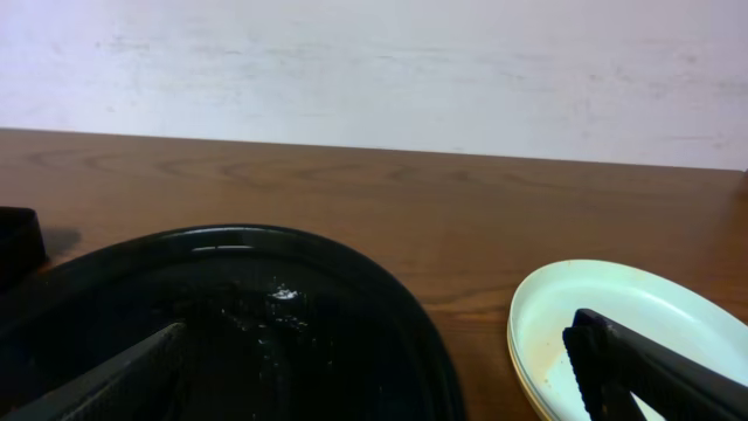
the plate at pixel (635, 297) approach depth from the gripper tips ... 0.190 m
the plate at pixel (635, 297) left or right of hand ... right
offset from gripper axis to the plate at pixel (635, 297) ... 0.224 m to the right and 0.130 m down
